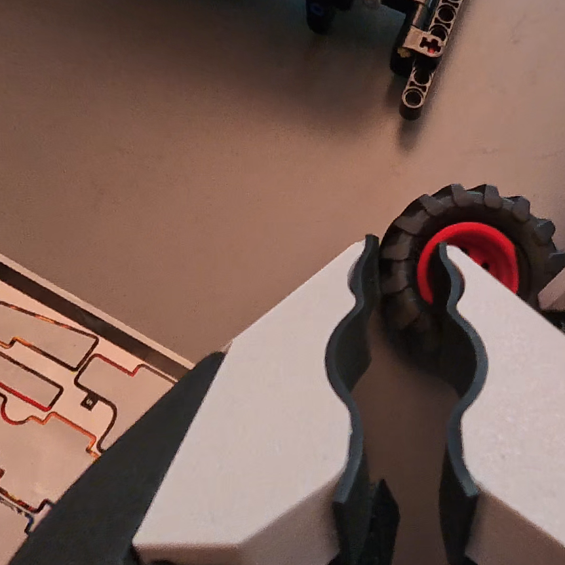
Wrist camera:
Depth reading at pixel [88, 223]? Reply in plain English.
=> The depth is 18.7 centimetres.
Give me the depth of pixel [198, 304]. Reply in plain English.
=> Roughly 17.4 centimetres.
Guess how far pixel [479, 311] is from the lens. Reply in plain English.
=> It's 9.8 centimetres away.
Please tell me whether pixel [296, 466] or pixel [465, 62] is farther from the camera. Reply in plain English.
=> Pixel [465, 62] is the more distant one.
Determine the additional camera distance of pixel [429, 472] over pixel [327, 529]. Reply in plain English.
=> Approximately 8.0 centimetres.
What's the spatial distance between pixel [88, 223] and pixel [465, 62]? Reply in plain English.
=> Just about 13.6 centimetres.
